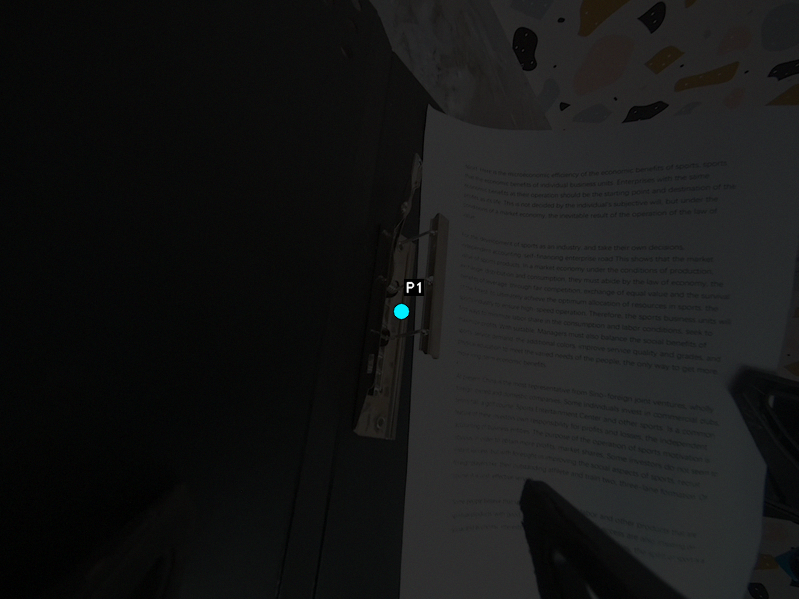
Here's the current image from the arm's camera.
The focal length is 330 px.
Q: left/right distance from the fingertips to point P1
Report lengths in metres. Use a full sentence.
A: To be in line with point P1, the fingertips should slide 0.025 metres right.
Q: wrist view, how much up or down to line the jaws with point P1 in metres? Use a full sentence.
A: Seen from the wrist camera, point P1 sits off the gripper axis vertically, at 0.013 metres up.
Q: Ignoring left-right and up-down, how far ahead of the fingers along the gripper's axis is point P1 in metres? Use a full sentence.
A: Along the gripper's pointing direction, point P1 lies ahead of the fingertips by 0.092 metres.
